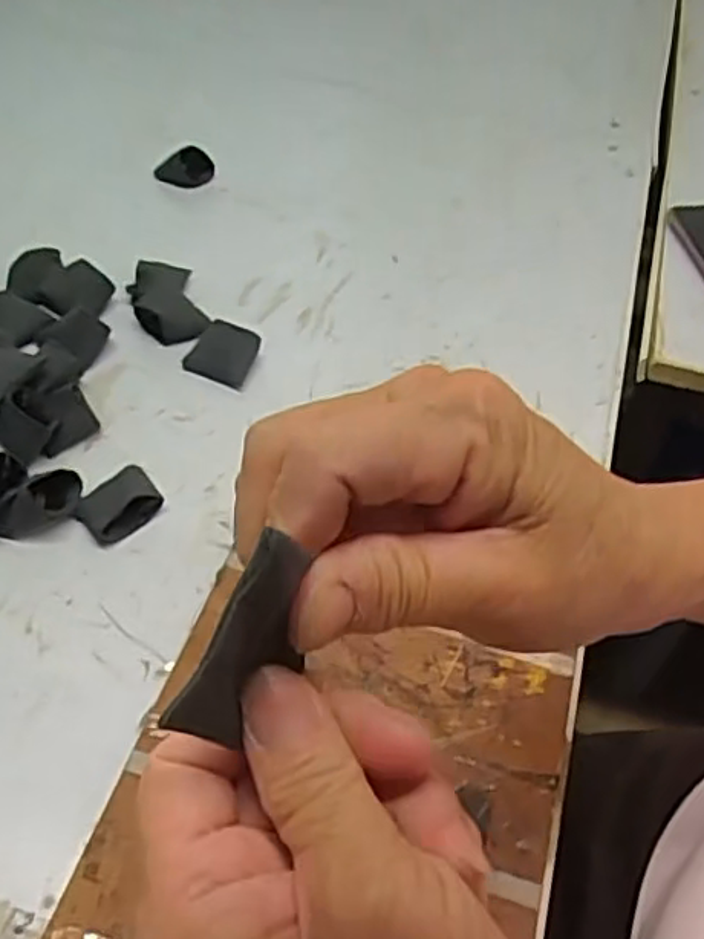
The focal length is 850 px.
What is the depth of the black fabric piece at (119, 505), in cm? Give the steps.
Opposite edges: (88, 530), (154, 484)
Real size ≈ 4.3 cm
Size in the image = √((154 - 88)² + (530 - 484)²) = 80 px
Distance = focal length · real size / size in the image = 850 · 4.3 / 80 = 45.7 cm
